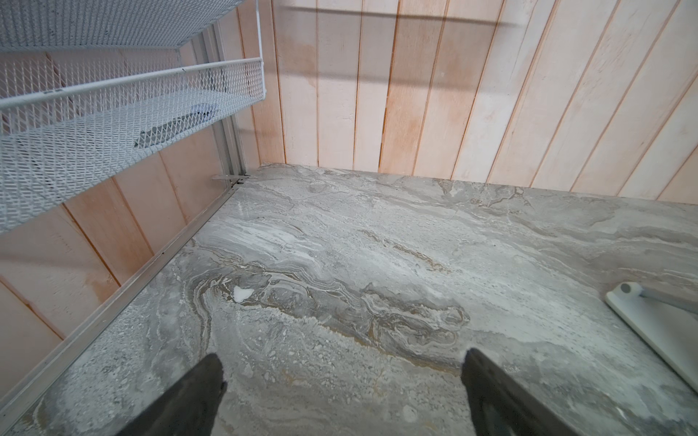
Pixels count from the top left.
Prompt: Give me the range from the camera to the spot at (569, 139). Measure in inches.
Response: Roughly 16.0 in from the viewpoint.

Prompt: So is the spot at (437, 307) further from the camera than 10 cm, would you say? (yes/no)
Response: yes

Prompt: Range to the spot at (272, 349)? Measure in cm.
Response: It's roughly 21.0 cm from the lens.

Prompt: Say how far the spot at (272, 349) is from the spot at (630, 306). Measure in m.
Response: That's roughly 0.348 m.

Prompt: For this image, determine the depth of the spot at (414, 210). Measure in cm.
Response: It's about 38.2 cm away.

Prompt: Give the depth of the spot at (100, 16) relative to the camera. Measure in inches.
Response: Its depth is about 8.7 in.

